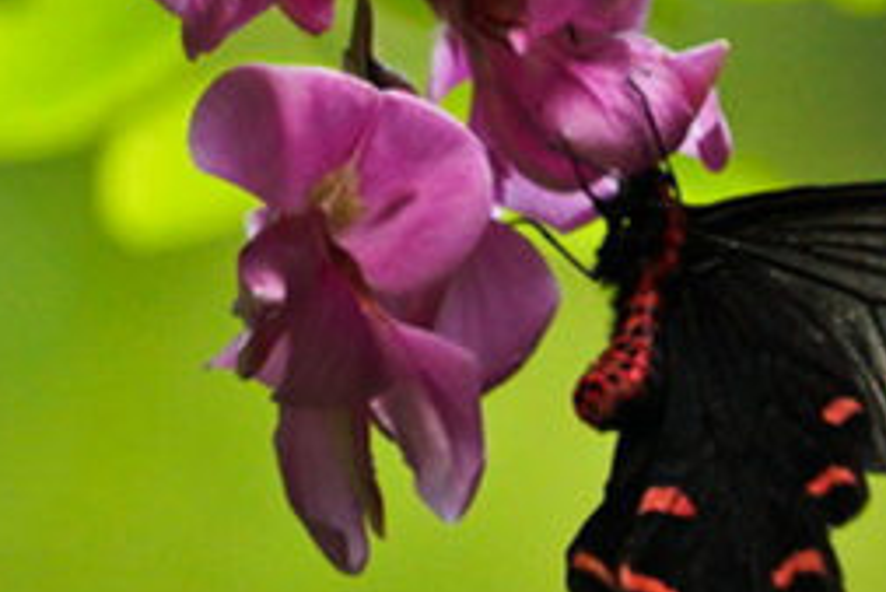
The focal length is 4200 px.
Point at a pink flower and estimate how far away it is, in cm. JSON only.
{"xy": [369, 288], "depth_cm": 27.1}
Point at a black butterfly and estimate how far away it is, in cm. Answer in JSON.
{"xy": [842, 404], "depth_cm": 31.2}
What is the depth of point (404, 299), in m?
0.27
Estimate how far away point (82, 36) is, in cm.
42.8
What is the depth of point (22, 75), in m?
0.43
